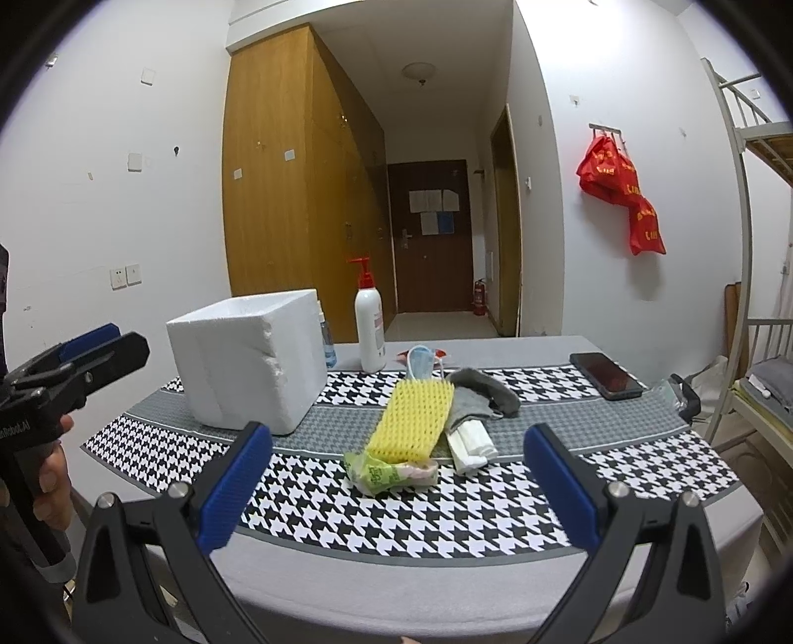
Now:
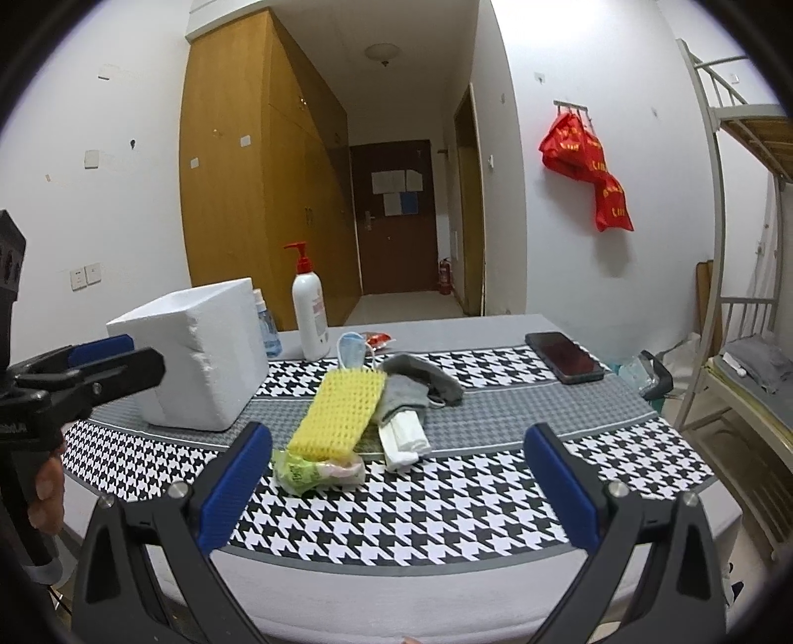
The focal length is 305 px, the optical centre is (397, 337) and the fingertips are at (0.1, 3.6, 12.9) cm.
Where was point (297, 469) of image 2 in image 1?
[376, 470]
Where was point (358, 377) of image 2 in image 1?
[429, 387]
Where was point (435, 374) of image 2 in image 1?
[496, 388]
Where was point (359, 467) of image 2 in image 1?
[434, 469]
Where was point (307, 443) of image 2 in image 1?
[387, 445]
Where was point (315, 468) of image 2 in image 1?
[394, 470]
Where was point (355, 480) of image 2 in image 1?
[430, 481]
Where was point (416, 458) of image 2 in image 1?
[485, 462]
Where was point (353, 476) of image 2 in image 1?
[428, 477]
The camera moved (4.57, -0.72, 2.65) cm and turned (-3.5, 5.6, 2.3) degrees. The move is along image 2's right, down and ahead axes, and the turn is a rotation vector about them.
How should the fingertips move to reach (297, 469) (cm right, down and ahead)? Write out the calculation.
In image 1: (376, 470)
Lens distortion: too large to triangulate
Depth by eye ≈ 23.2 cm
Right of the camera ≈ -8.5 cm
Down from the camera ≈ 11.3 cm
From the fingertips = (right, down, depth) − fingertips = (-8.5, 11.3, 23.2) − (0.1, 3.6, 12.9) = (-8.6, 7.7, 10.3) cm
If I closed now, would that point be between the fingertips? no
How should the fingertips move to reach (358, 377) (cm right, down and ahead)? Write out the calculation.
In image 1: (429, 387)
Lens distortion: small
Without the rotation = (429, 387) rotated by (3.5, -5.6, -2.3) degrees = (401, 367)
Shift in x = 401 − 358 = 43 px
Pixels from centre = 401 − 397 = 4 px
Depth = (focal length × move right − pixels from centre × move ahead) ÷ shift = (305 × 4.57 − 4 × 2.65) ÷ 43 = (1393.85 − 10.6) ÷ 43 = 1383.25 ÷ 43 = 32.2 cm
Right of the camera = (x − centre x) × depth ÷ focal length = (358 − 397) × 32.2 ÷ 305 = -4.1 cm
Down from the camera = (y − centre y) × depth ÷ focal length = (377 − 337) × 32.2 ÷ 305 = 4.2 cm
From the fingertips = (right, down, depth) − fingertips = (-4.1, 4.2, 32.2) − (0.1, 3.6, 12.9) = (-4.2, 0.6, 19.3) cm
If I closed now, would that point be between the fingertips? no
